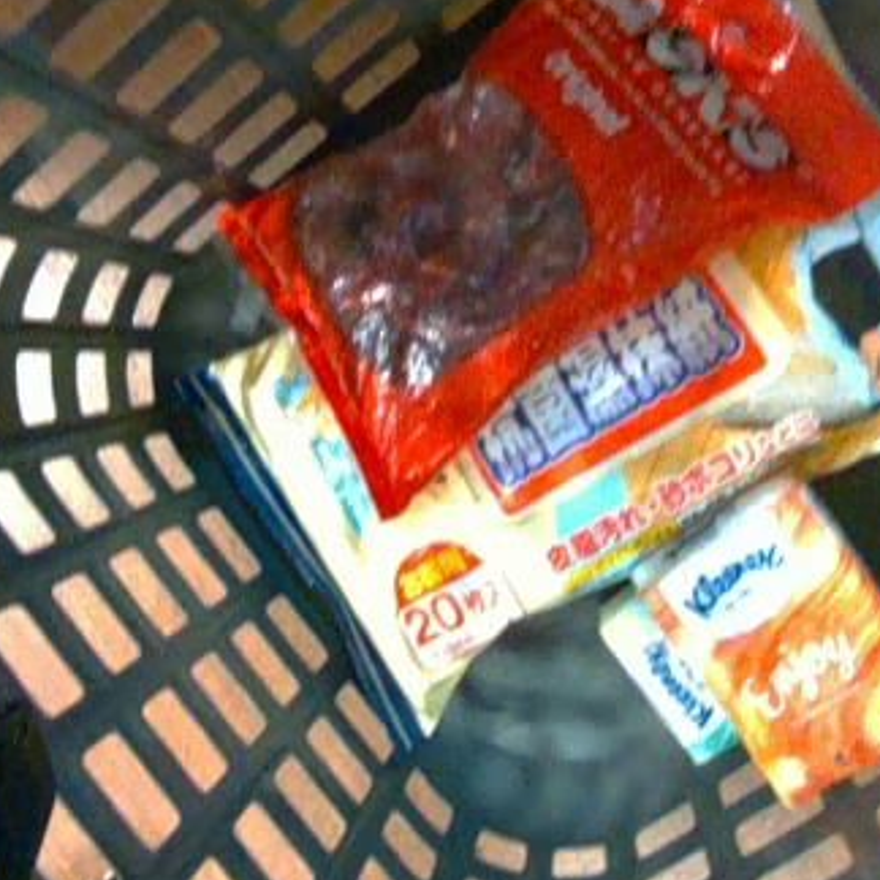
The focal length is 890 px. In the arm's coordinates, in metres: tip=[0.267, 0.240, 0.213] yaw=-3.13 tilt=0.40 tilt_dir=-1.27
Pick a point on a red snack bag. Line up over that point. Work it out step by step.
Red snack bag: pixel (645, 126)
Going straight down, the gripper lands at: (552, 513)
Gap right in the picture ≈ 0.023 m
Gap up in the picture ≈ 0.102 m
Picture right, in the arm's axes = (cos(yaw), sin(yaw)) = (cos(-3.13), sin(-3.13)) = (-1.000, -0.012)
Picture up, in the arm's axes = (-sin(yaw), cos(yaw)) = (0.012, -1.000)
Move = gap right * picture right + gap up * picture up = 0.023 * (-1.000, -0.012) + 0.102 * (0.012, -1.000) = (-0.022, -0.102) m
Target = tip + move = (0.267, 0.240) + (-0.022, -0.102) = (0.245, 0.138) m
Length of the move = sqrt((-0.022)^2 + (-0.102)^2) = 0.104 m
Lined up to begin with (within 0.02 m)? 0.104 >= 0.02, so no
